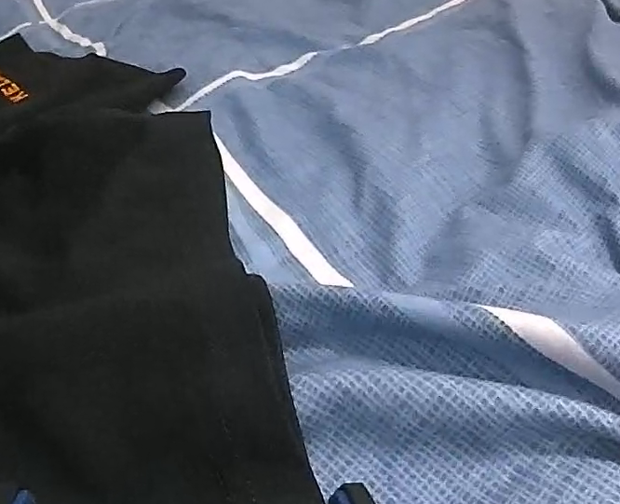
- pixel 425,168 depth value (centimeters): 23.5
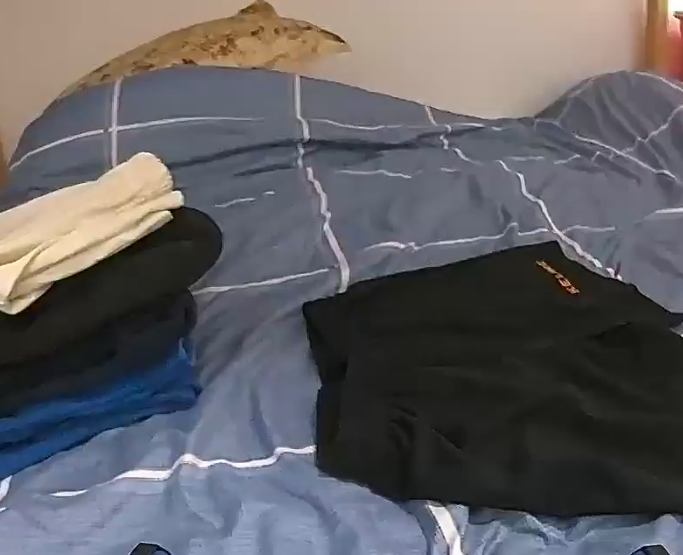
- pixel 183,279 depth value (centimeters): 40.2
